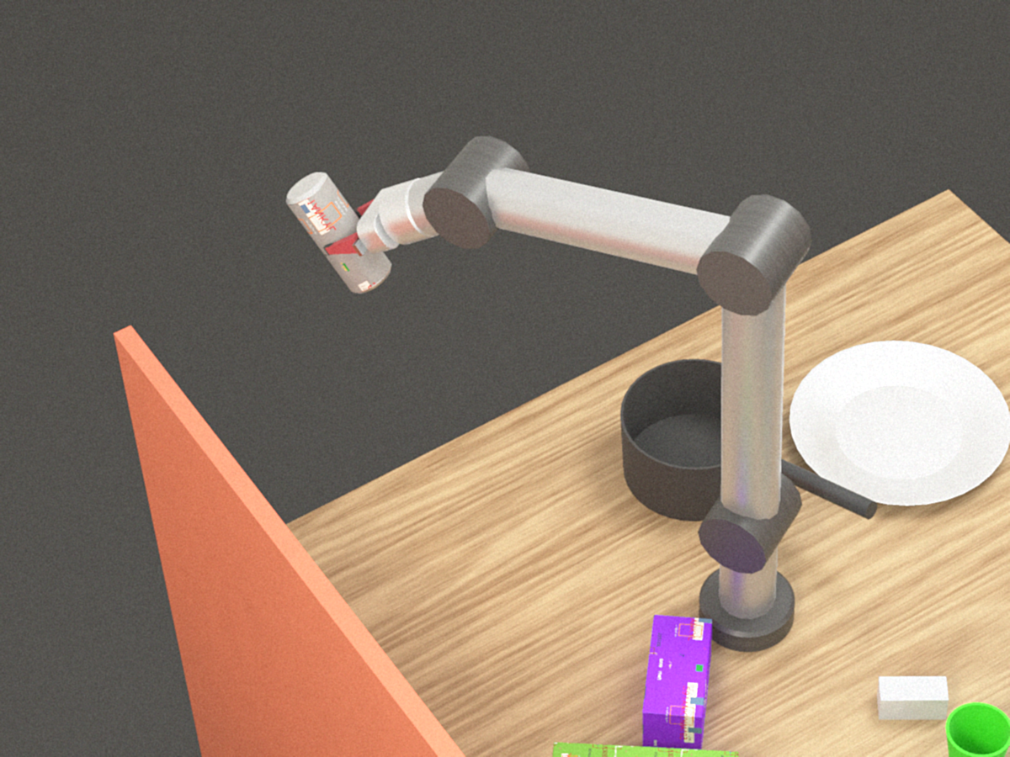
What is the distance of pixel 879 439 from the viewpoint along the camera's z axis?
3269 millimetres

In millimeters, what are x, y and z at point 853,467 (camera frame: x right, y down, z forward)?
(405, 103, 3240)

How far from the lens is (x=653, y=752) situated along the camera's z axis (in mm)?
2906

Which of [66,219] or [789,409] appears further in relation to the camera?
[66,219]

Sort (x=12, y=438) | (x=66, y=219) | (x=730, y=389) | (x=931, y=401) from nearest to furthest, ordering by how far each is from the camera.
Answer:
(x=730, y=389) < (x=931, y=401) < (x=12, y=438) < (x=66, y=219)

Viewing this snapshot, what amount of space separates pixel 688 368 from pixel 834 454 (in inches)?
7.79

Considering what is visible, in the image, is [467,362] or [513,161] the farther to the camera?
[467,362]

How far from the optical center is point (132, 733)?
3.809 metres

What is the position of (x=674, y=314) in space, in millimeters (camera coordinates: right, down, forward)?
(262, -98, 4302)

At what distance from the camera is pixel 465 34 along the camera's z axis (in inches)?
187.76

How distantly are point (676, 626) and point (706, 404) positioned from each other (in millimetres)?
370

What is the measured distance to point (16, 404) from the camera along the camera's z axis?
423.0 centimetres

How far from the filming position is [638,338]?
427.1 cm

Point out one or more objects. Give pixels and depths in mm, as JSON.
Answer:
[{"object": "block", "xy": [912, 697], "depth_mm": 2980}, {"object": "can", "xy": [334, 227], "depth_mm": 2985}]

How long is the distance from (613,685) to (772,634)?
0.183 meters

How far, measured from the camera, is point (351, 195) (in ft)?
14.798

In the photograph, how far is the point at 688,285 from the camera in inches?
171.01

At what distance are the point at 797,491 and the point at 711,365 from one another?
307 mm
